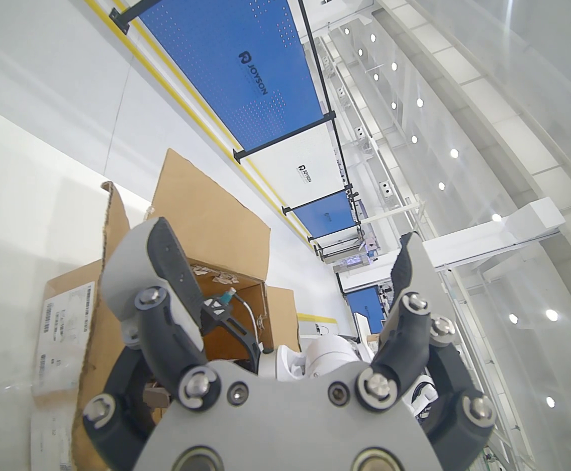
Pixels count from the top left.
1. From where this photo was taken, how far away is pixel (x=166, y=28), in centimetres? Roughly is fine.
Around 154cm.
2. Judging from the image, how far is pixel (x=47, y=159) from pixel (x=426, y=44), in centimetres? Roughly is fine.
Around 838cm.
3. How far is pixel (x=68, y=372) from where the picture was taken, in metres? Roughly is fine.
I'd say 0.25m.
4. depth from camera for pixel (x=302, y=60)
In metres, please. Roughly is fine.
That's 1.82m.
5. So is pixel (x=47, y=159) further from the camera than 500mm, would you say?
No
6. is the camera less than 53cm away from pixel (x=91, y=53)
No
